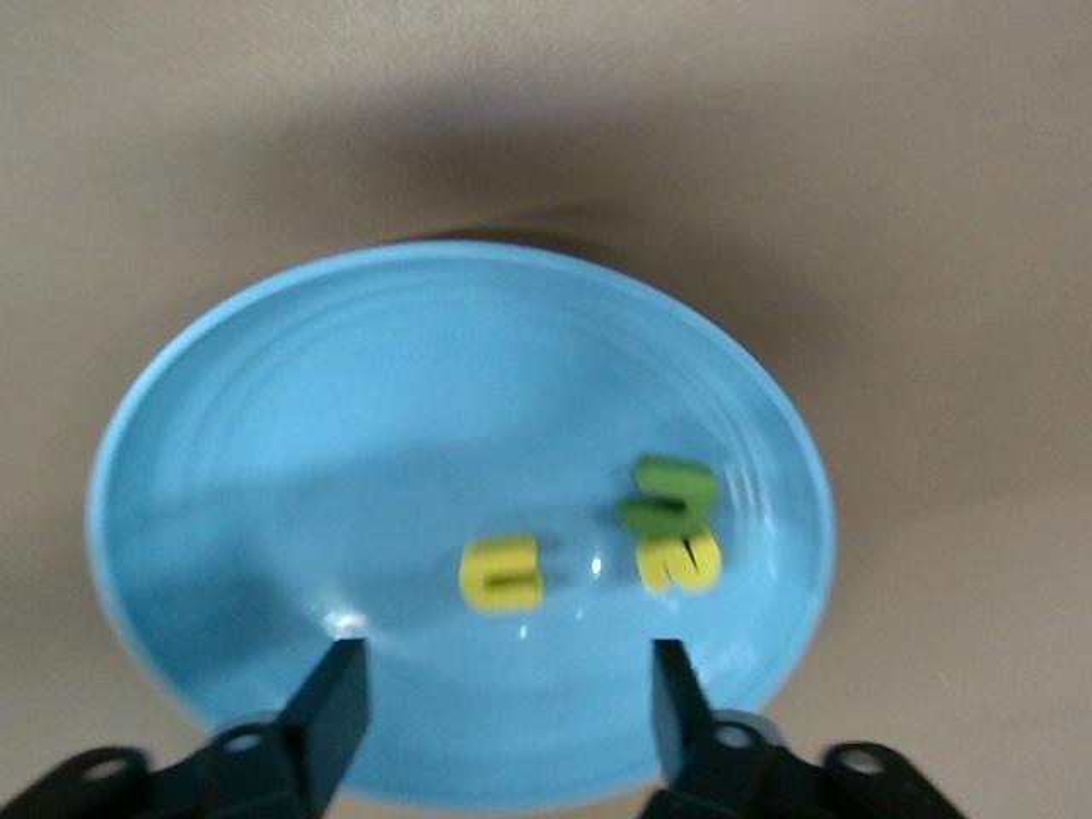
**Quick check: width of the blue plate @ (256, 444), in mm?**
Approximately 192 mm.

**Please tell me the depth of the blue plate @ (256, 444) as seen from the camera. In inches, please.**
Approximately 7.1 in.

